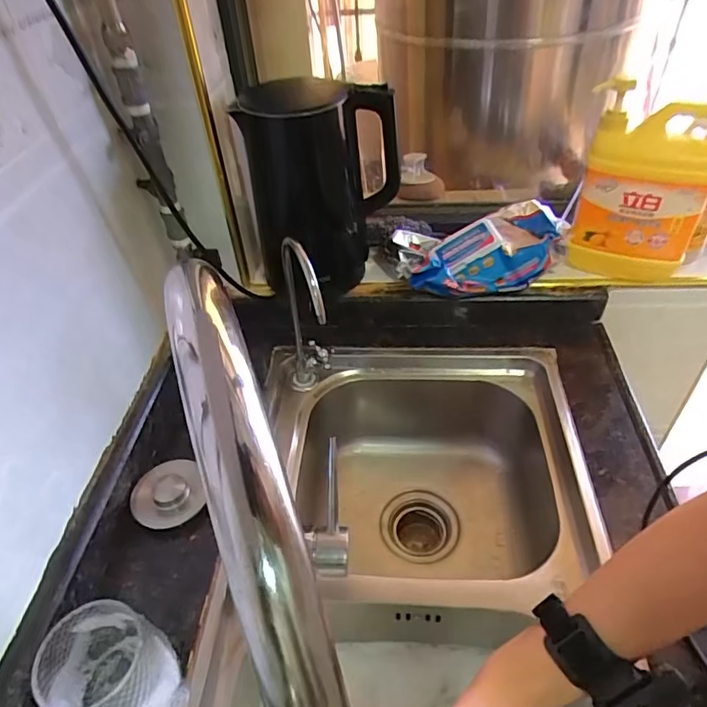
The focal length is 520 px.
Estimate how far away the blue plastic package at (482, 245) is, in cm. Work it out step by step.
Endpoints: (395, 268), (569, 229)
Real size ≈ 26.4 cm
Size in pixels = √((569 - 395)² + (268 - 229)²) = 178 px
Distance from the camera = focal length · real size / size in pixels = 520 · 26.4 / 178 = 77.1 cm
